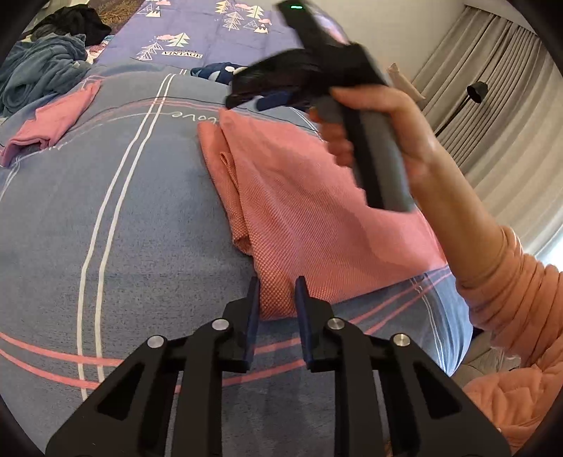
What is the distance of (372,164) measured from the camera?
0.154 metres

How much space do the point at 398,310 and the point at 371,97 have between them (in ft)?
0.624

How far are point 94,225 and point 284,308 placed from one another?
0.140 meters

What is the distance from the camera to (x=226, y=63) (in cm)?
49.2

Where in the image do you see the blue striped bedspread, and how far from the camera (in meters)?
(106, 218), 0.117 meters

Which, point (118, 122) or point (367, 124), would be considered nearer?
point (367, 124)

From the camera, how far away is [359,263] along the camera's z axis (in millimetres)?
181

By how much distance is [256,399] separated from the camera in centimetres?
9.0

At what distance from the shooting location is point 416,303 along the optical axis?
0.201m

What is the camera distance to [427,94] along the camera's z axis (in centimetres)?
117.1

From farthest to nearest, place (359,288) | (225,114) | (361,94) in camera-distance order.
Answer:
(225,114), (359,288), (361,94)

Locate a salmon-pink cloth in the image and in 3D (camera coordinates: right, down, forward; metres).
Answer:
[317,197], at (0.037, -0.030, 0.208)

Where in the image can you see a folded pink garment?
(49, 121)

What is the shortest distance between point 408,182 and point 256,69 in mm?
156

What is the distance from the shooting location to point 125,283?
100 mm

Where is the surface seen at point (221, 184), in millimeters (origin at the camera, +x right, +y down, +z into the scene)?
(-49, -38, 176)

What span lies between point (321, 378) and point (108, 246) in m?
0.160

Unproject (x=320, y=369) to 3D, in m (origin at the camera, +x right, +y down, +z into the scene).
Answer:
(0.015, 0.051, 0.065)

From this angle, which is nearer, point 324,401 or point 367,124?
point 324,401

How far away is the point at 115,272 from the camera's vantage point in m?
0.100
